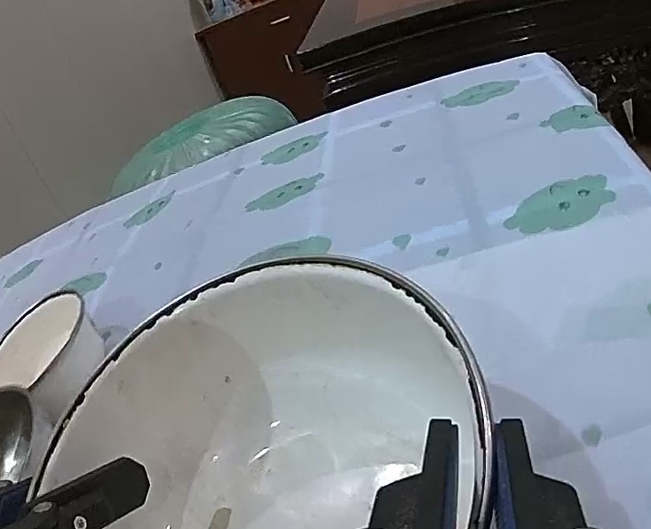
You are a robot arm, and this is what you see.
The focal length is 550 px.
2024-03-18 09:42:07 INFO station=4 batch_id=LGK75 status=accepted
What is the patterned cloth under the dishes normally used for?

It is normally used to cover and protect a table.

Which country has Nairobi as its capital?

Kenya

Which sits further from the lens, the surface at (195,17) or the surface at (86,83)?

the surface at (195,17)

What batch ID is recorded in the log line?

LGK75

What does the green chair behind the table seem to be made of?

The green chair seems to be made of plastic.

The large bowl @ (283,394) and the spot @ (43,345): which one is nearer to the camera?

the large bowl

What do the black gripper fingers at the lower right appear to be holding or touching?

They are on either side of the rim of the big white bowl and appear to be gripping it.

